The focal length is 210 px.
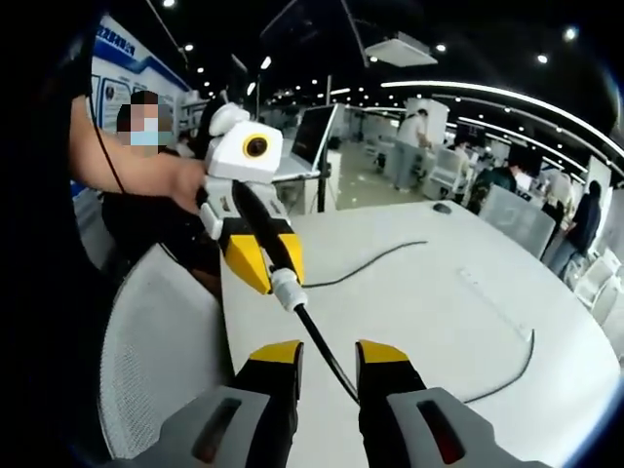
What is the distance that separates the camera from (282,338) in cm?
32.0

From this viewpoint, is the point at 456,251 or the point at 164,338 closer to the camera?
the point at 164,338

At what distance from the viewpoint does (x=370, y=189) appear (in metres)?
3.43

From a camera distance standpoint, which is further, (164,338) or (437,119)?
(437,119)

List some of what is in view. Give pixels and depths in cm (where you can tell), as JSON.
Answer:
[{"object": "cable", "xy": [318, 337]}, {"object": "gland", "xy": [287, 289], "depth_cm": 13.5}]

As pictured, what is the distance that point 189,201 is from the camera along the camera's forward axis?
0.695 ft

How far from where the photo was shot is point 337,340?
323 mm

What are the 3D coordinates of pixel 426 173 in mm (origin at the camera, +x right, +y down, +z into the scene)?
(1838, -1216, 3136)

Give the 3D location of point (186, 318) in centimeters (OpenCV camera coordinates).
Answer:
(-23.5, 13.2, 28.7)

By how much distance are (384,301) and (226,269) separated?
14.39 inches

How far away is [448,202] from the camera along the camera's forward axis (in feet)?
3.33

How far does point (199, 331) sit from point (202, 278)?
0.43 meters

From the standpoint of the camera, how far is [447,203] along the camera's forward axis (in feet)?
3.30

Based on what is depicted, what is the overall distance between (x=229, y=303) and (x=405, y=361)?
1.231 ft

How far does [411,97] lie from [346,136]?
2.21 meters

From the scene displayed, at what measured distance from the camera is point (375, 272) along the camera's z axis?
1.577ft

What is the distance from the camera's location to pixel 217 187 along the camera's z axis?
0.574 ft

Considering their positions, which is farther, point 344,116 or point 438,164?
point 344,116
